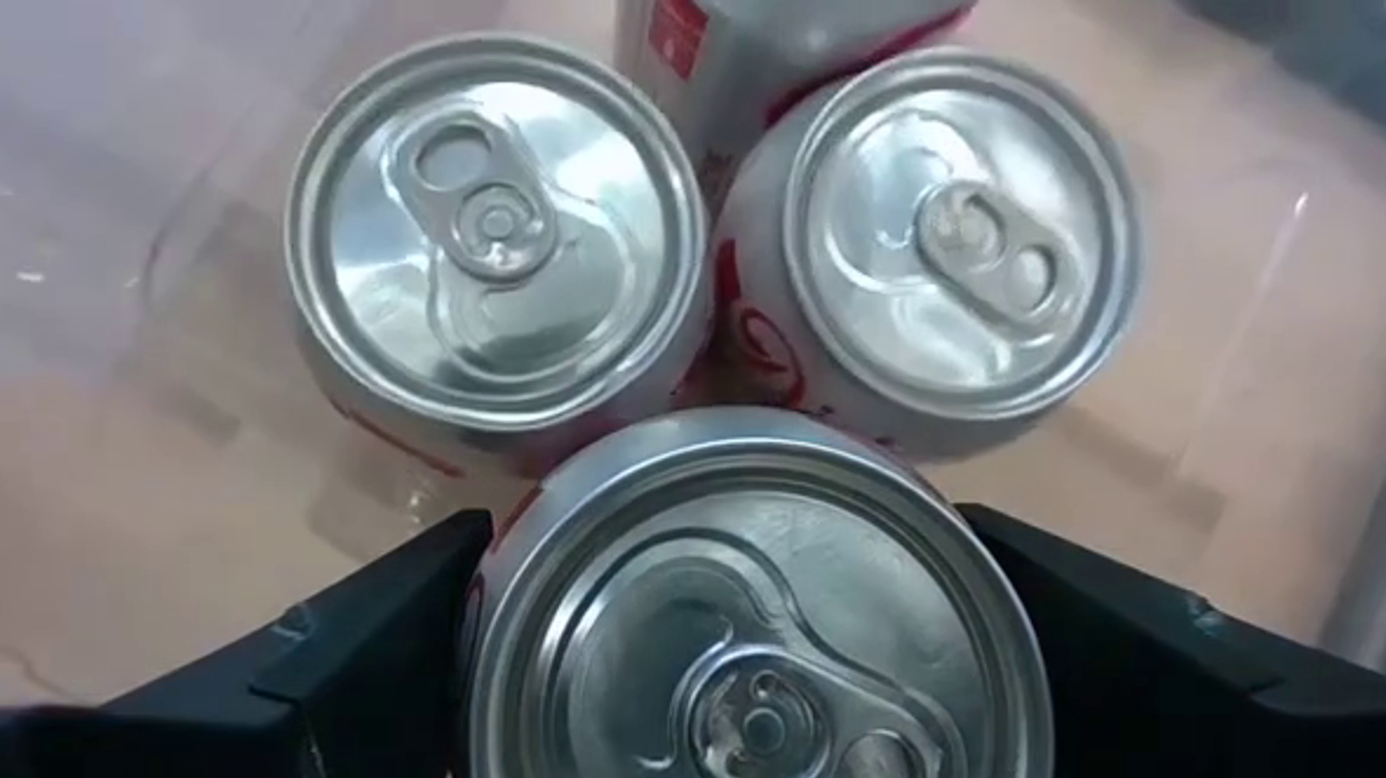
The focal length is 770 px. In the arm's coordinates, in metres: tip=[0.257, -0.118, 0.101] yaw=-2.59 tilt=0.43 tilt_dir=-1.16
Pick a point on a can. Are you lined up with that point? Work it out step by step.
Can: at (494, 226)
Spot straight below the gripper: (736, 550)
Offset right in the image ≈ -0.034 m
Offset up in the image ≈ 0.043 m
Image right, in the arm's axes = (cos(yaw), sin(yaw)) = (cos(-2.59), sin(-2.59)) = (-0.852, -0.524)
Image up, in the arm's axes = (-sin(yaw), cos(yaw)) = (0.524, -0.852)
Move = offset right × image right + offset up × image up = -0.034 × (-0.852, -0.524) + 0.043 × (0.524, -0.852) = (0.052, -0.019) m
Goal = tip + move = (0.257, -0.118) + (0.052, -0.019) = (0.309, -0.137) m
Distance to move = √(0.052² + (-0.019)²) = 0.055 m
Lined up (within 0.02 m)? 0.055 ≥ 0.02, so no
